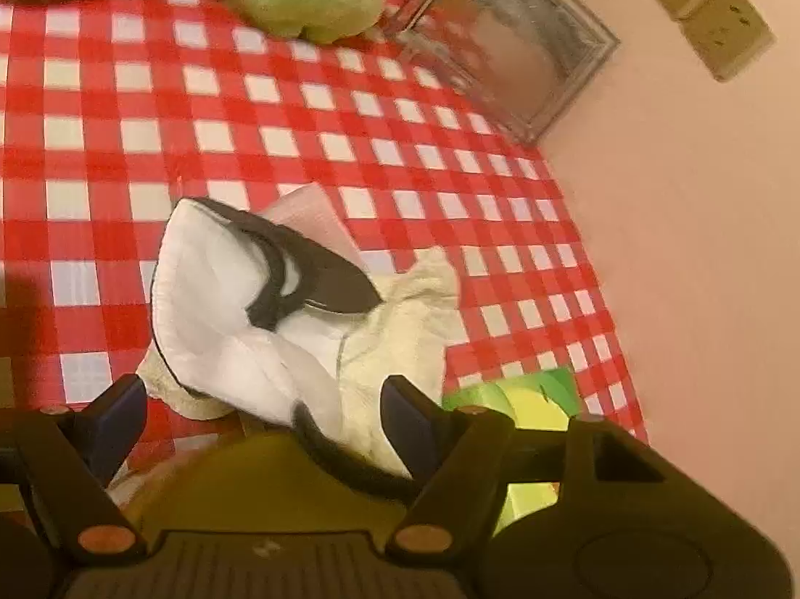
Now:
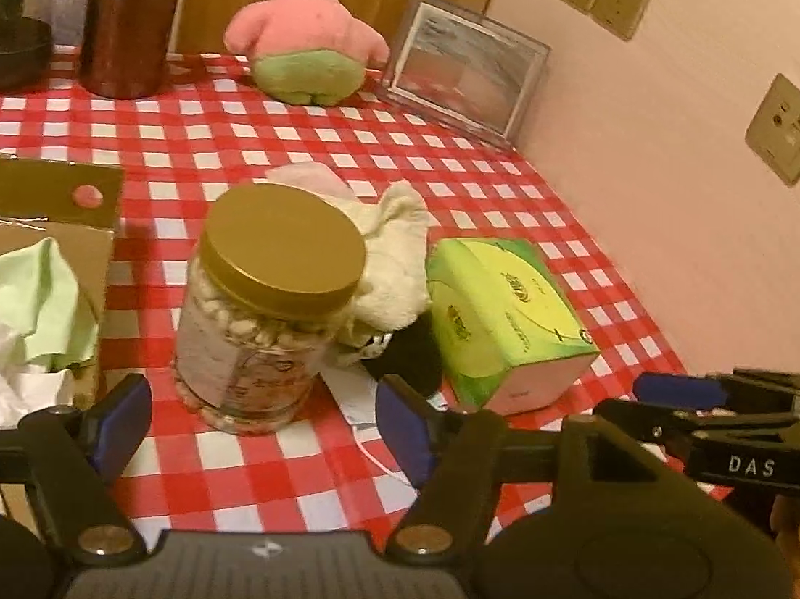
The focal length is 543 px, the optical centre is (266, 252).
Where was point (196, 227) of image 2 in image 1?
[114, 280]
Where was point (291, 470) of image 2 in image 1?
out of view
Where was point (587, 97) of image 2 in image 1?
[644, 118]
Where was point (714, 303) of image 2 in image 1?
[710, 419]
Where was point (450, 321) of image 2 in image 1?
hidden
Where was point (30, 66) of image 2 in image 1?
out of view
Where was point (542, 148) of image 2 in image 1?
[568, 150]
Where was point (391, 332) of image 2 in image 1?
hidden
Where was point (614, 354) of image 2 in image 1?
hidden
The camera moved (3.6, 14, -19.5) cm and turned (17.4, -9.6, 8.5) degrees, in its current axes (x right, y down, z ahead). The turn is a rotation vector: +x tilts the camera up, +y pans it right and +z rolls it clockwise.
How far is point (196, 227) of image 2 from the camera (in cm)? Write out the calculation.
In image 1: (114, 280)
Lens distortion: small
With the camera's turn undone = (114, 280) rotated by (-17.4, 9.6, -8.5) degrees = (220, 466)
Disparity in y = 466 − 227 = 239 px
Pixels from centre = 466 − 252 = 214 px
Depth = (focal length × move down − pixels from centre × move ahead) / disparity = (543 × 14 − 214 × (-19.5)) / 239 = (7602 − (-4173)) / 239 = 11775 / 239 = 49.3 cm
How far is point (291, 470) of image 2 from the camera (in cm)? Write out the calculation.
In image 1: out of view, so can't triangulate
Estimated depth ≈ 33.0 cm
